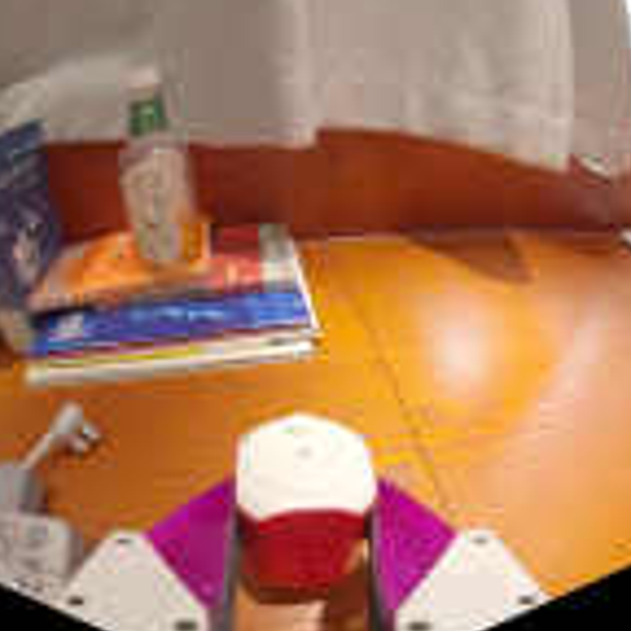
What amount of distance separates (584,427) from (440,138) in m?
0.352

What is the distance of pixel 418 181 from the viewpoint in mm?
505

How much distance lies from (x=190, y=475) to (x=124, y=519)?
0.194 feet

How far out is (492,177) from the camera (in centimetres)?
51.9

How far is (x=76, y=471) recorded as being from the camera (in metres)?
0.237

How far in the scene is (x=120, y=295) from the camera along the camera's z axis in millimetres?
356

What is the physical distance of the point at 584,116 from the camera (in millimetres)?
383

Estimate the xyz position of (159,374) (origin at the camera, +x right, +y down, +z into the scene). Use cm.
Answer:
(-14.0, 5.3, 32.3)

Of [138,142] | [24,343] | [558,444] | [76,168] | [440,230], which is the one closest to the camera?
[558,444]

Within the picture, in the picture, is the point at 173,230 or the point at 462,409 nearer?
the point at 462,409

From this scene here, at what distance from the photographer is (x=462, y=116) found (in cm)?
37.2

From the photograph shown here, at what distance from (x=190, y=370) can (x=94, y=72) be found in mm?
382

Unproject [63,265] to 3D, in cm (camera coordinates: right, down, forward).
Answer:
(-30.8, -6.5, 39.5)

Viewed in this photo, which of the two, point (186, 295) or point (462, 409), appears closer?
point (462, 409)

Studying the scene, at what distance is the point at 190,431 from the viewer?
0.903 ft

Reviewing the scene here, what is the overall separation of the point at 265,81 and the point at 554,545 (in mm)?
423

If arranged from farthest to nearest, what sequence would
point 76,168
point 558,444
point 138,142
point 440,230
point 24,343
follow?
point 440,230 → point 76,168 → point 24,343 → point 138,142 → point 558,444

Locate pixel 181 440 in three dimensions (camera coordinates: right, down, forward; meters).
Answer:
(-0.101, 0.095, 0.268)

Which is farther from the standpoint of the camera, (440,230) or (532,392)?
(440,230)

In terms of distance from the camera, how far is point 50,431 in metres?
0.233

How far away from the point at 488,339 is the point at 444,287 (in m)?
0.099

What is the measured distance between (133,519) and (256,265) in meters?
0.272

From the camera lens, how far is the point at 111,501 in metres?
0.220
